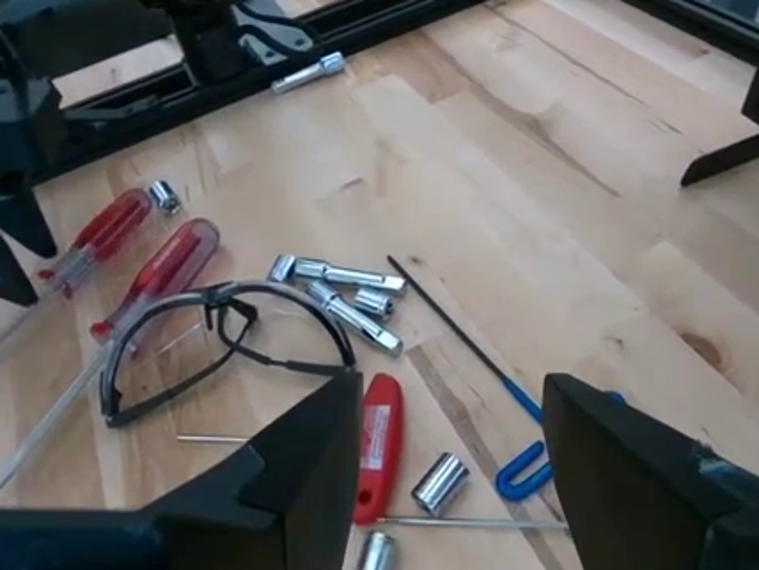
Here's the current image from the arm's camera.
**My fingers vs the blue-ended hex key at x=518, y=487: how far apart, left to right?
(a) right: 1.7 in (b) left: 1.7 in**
(a)

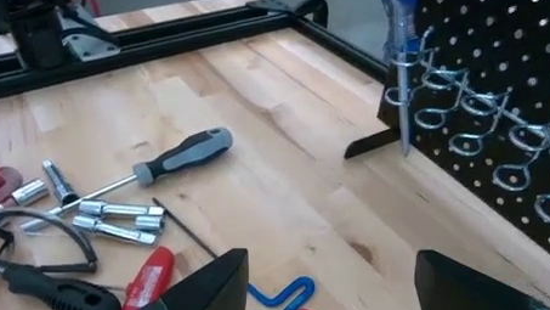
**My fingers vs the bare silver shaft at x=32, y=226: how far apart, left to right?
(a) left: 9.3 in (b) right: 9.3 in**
(a)

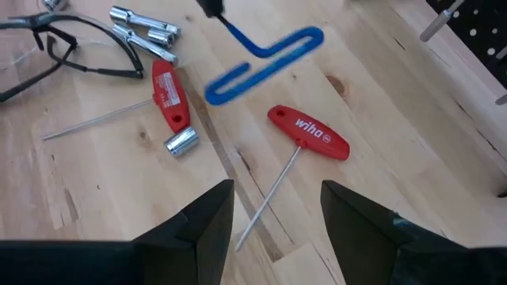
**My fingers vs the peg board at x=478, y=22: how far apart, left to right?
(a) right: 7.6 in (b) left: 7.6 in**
(a)

